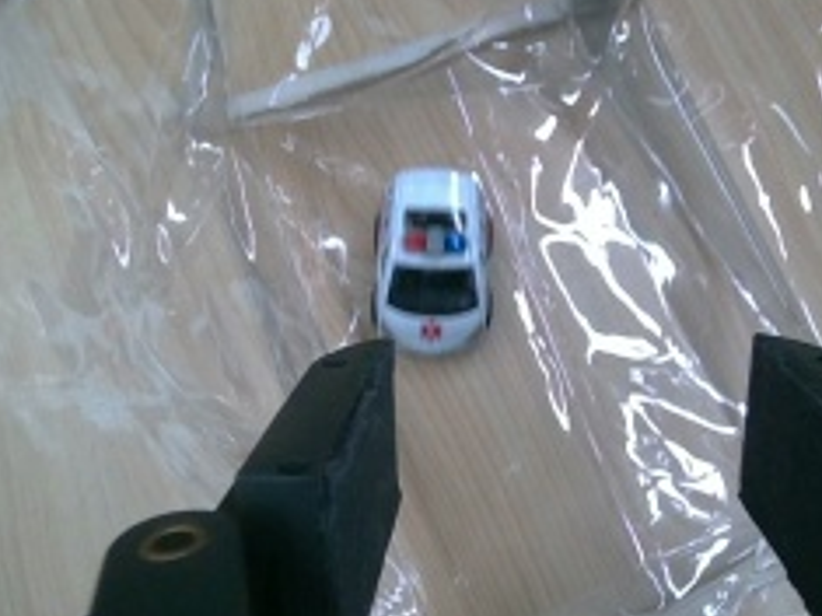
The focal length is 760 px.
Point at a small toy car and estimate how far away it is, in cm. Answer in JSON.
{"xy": [435, 232], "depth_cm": 26.9}
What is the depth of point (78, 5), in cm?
30.5
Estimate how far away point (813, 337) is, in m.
0.300
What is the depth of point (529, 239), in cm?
29.8
